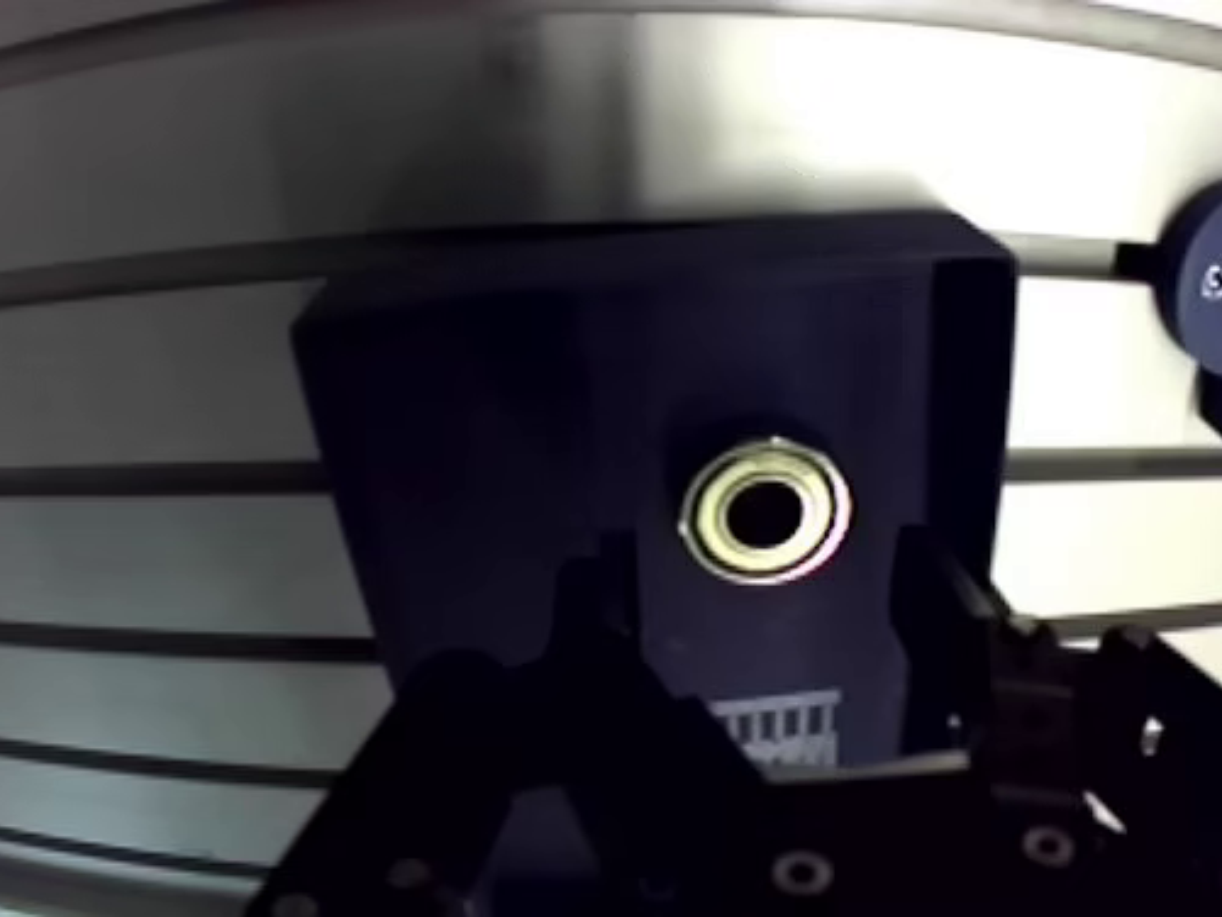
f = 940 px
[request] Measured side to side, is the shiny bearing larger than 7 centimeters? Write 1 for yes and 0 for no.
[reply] 0
